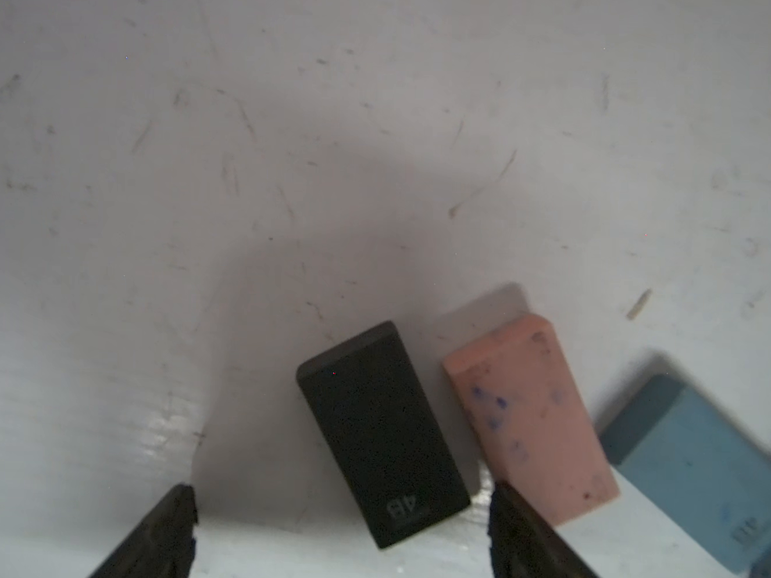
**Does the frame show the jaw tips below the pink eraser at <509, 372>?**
Yes

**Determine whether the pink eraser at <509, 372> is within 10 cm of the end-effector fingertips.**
Yes

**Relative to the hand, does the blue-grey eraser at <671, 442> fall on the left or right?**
Right

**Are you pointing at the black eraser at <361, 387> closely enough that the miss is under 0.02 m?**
No

